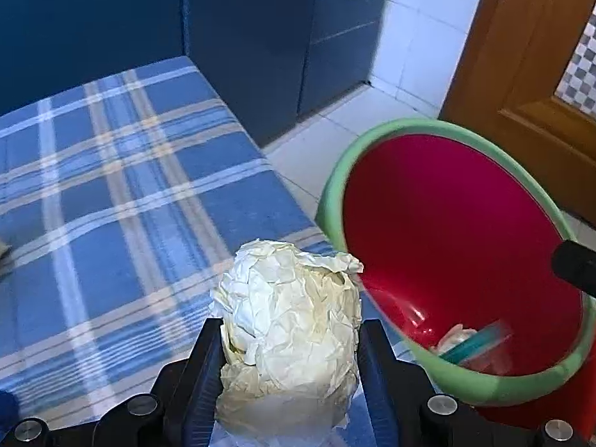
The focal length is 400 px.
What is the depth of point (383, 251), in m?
0.47
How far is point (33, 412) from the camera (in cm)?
14.8
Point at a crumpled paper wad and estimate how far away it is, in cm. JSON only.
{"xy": [287, 341], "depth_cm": 9.5}
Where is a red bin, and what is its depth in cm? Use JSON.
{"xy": [459, 264], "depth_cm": 43.6}
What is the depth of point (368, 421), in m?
0.17
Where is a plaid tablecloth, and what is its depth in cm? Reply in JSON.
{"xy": [101, 200], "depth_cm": 23.4}
